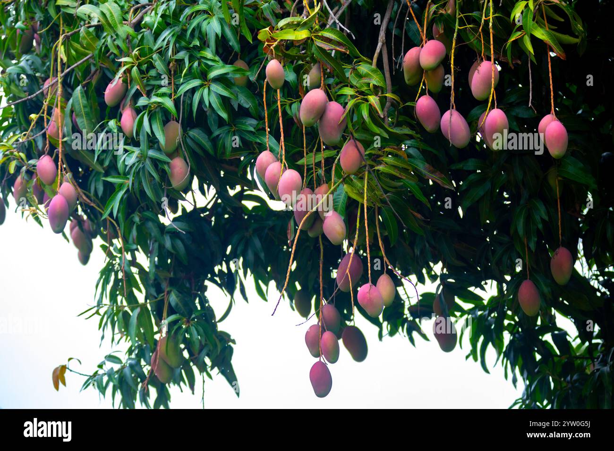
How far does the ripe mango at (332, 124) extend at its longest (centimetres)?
10 centimetres
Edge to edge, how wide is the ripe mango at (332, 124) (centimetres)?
6 centimetres
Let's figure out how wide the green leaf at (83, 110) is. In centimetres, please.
4 centimetres
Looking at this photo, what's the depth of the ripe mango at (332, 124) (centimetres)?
228 centimetres
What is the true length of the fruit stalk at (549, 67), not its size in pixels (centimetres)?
27 centimetres
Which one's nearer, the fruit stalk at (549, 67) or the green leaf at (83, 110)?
the fruit stalk
